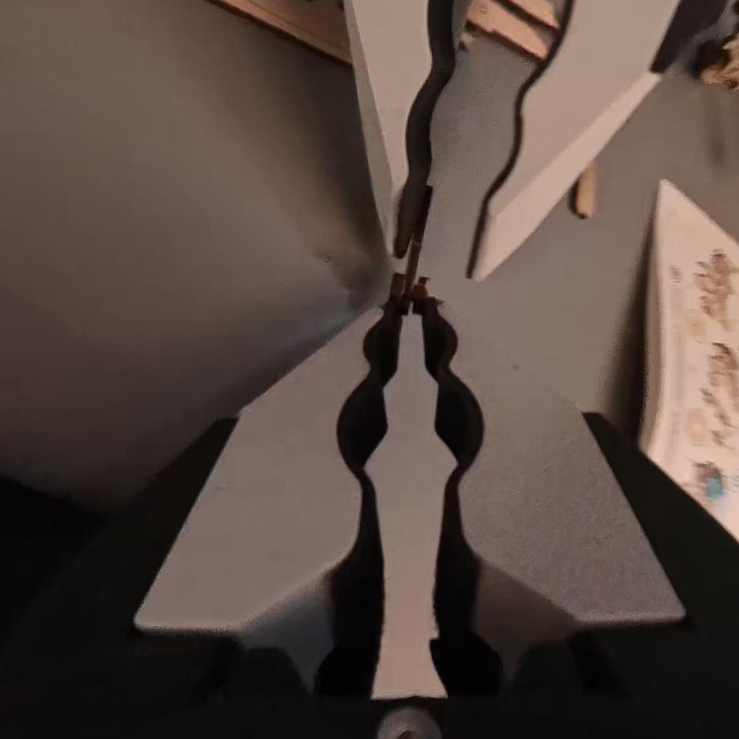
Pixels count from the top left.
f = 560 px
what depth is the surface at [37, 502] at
116 mm

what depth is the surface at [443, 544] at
79 mm

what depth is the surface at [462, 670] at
166 mm

